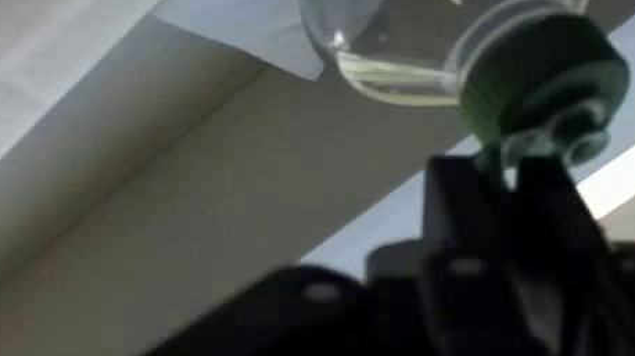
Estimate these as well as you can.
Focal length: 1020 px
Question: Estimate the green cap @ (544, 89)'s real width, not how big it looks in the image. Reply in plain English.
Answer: My estimate is 3 cm.

